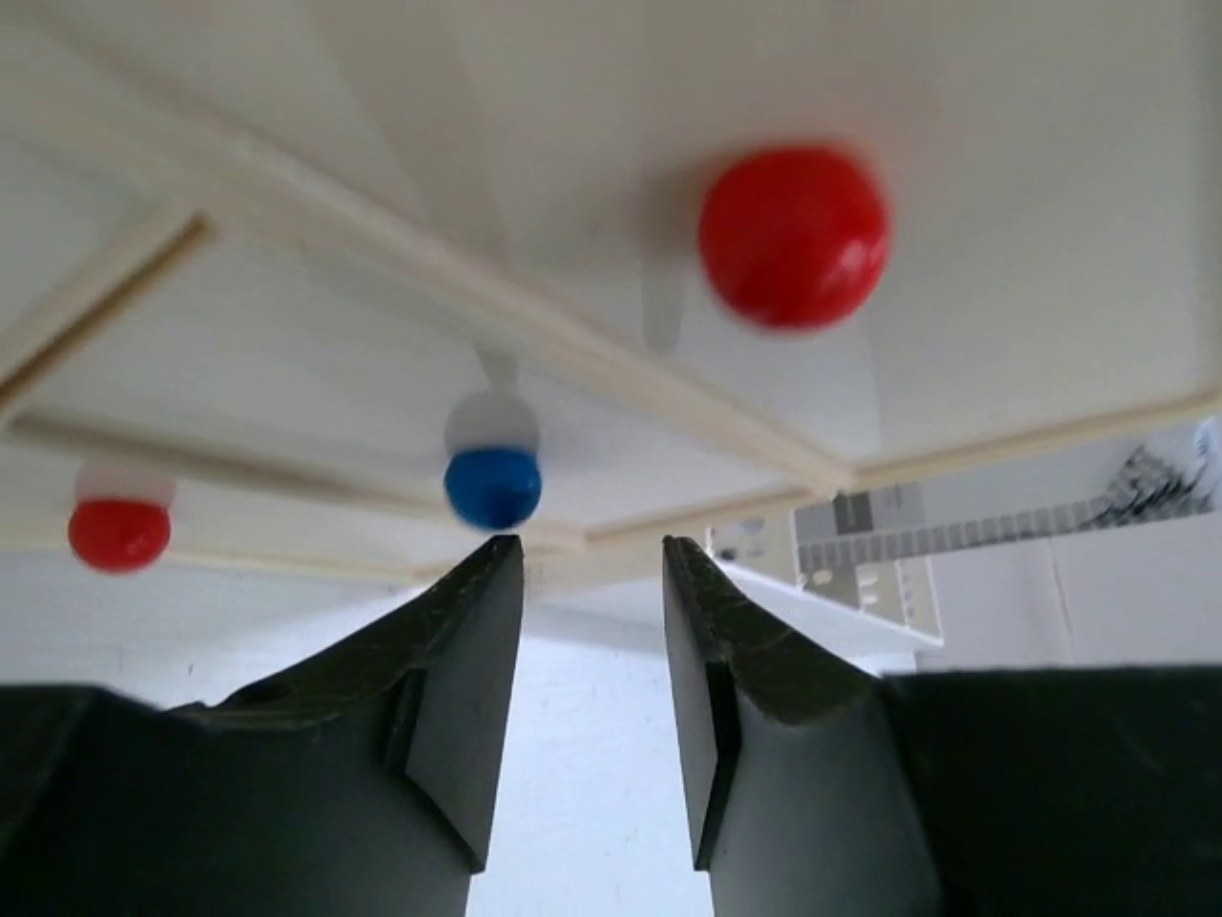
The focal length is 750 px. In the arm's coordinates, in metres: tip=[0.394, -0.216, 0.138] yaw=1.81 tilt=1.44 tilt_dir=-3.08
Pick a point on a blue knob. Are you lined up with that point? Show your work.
Blue knob: at (493, 486)
Spot straight below the gripper: (245, 642)
Error right in the image ≈ -0.021 m (as if seen from straight overhead; perspective puts the point's pixel right of the landing spot)
Error up in the image ≈ 0.008 m
Image right, in the arm's axes = (cos(yaw), sin(yaw)) = (cos(1.81), sin(1.81)) = (-0.237, 0.972)
Image up, in the arm's axes = (-sin(yaw), cos(yaw)) = (-0.972, -0.237)
Move = error right × image right + error up × image up = -0.021 × (-0.237, 0.972) + 0.008 × (-0.972, -0.237) = (-0.003, -0.022) m
Target = tip + move = (0.394, -0.216) + (-0.003, -0.022) = (0.391, -0.238) m
Distance to move = √((-0.003)² + (-0.022)²) = 0.022 m
Lined up (within 0.02 m)? 0.022 ≥ 0.02, so no
